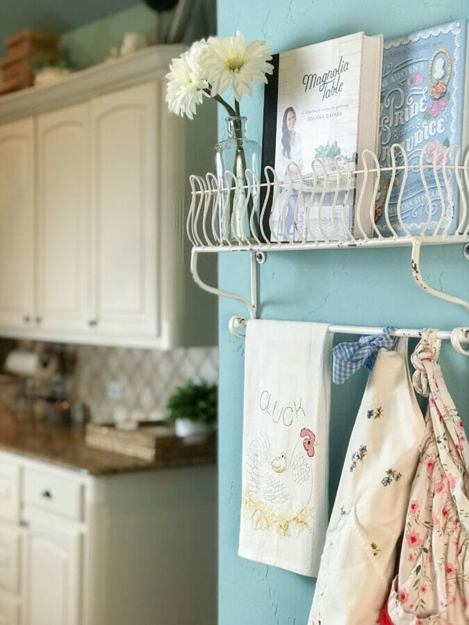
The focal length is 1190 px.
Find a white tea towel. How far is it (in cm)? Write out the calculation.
Position in the image: (285, 444)
Opposite edges: (283, 567), (287, 321)
Span in pixels = √((287 - 283)² + (567 - 321)²) = 246 px
Real span ≈ 34.8 cm
Depth = focal length · real span / span in pixels = 1190 · 34.8 / 246 = 168.3 cm
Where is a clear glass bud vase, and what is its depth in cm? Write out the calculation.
Position in the image: (237, 182)
Opposite edges: (236, 117), (237, 242)
Span in pixels = √((237 - 236)² + (242 - 117)²) = 125 px
Real span ≈ 17.7 cm
Depth = focal length · real span / span in pixels = 1190 · 17.7 / 125 = 168.5 cm
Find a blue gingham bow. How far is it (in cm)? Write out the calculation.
Position in the image: (359, 354)
Opposite edges: (332, 371), (393, 328)
Span in pixels = √((393 - 332)² + (371 - 328)²) = 75 px
Real span ≈ 9.8 cm
Depth = focal length · real span / span in pixels = 1190 · 9.8 / 75 = 155.5 cm
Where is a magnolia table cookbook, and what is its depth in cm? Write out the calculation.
Position in the image: (321, 137)
Opposite edges: (308, 239), (335, 39)
Span in pixels = √((335 - 308)² + (239 - 39)²) = 202 px
Real span ≈ 27.0 cm
Depth = focal length · real span / span in pixels = 1190 · 27.0 / 202 = 159.1 cm
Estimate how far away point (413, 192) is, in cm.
154.1
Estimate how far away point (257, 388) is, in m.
1.730
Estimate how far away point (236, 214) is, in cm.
167.8
